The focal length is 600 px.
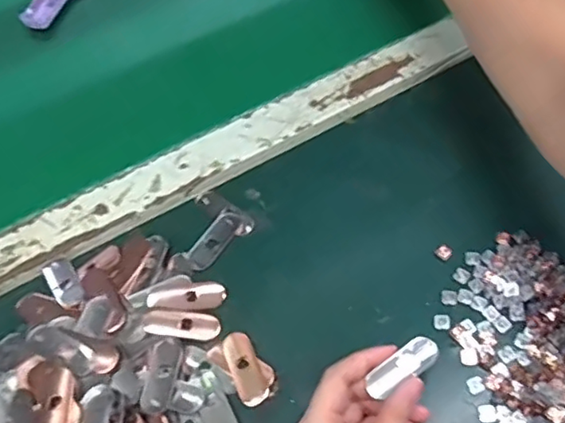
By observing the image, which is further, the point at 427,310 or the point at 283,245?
the point at 283,245

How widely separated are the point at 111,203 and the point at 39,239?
2.21 inches

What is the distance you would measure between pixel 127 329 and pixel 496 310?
252 millimetres

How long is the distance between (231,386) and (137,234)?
0.138 meters

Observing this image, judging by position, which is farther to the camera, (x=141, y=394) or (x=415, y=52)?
(x=415, y=52)

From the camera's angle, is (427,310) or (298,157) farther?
(298,157)

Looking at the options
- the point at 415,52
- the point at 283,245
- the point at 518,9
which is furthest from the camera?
the point at 415,52

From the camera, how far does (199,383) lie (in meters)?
0.400

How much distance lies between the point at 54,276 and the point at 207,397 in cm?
14.6

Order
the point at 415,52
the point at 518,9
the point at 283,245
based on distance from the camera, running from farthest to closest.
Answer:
the point at 415,52 → the point at 283,245 → the point at 518,9

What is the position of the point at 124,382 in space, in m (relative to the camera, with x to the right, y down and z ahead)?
(-0.100, 0.111, 0.402)

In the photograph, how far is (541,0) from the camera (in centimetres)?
38.3

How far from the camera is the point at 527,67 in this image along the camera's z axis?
0.372 metres

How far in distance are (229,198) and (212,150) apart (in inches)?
1.90

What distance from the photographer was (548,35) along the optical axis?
363mm

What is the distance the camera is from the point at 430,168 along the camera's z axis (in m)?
0.465

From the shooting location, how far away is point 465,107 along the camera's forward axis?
0.481 m

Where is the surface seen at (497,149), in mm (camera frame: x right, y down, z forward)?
(172, -50, 461)

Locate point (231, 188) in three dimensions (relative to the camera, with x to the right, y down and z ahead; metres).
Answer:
(-0.037, -0.017, 0.476)

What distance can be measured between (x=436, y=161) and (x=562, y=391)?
0.198m

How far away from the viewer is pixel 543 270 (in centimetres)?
40.3

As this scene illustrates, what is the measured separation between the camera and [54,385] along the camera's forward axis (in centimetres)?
39.7

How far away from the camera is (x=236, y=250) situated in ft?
1.474
